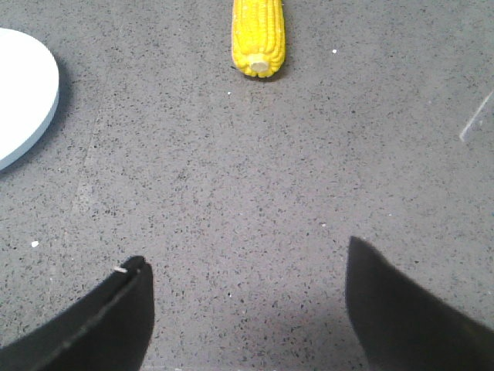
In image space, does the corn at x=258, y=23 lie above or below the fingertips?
Above.
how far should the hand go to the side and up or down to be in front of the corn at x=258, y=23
0.7 cm right, 7.9 cm up.
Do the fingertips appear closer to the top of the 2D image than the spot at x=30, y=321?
Yes.
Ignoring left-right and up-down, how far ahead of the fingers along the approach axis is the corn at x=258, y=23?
28.1 cm.
